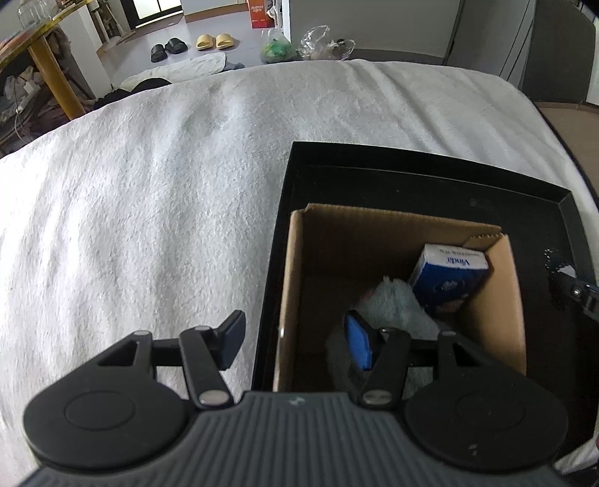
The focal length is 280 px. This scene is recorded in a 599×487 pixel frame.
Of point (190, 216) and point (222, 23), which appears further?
point (222, 23)

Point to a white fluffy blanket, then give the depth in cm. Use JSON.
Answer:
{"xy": [149, 187], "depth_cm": 32.0}

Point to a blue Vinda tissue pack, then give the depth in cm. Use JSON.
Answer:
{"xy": [448, 277], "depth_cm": 17.2}

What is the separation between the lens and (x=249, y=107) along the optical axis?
37.4cm

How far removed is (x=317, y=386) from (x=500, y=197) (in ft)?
1.022

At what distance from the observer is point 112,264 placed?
0.271 m

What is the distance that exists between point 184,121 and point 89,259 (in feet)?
0.812

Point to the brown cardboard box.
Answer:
(296,284)

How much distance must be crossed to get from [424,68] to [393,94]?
0.479 feet

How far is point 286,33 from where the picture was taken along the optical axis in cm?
110.4

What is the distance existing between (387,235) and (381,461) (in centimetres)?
15.4

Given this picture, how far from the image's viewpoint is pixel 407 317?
6.02 inches

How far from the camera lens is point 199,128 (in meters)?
0.365

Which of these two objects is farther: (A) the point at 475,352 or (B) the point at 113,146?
(B) the point at 113,146

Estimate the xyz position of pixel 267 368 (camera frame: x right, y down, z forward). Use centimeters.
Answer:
(-2.1, 9.2, 19.9)

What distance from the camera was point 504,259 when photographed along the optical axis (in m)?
0.155

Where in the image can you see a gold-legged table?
[49,63]

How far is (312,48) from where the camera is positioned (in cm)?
103.6

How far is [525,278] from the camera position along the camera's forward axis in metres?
0.237

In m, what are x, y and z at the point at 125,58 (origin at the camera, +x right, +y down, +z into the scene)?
(-1.360, -1.522, 1.514)

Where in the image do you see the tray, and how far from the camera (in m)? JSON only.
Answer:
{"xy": [412, 157], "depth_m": 0.281}

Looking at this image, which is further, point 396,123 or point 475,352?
point 396,123
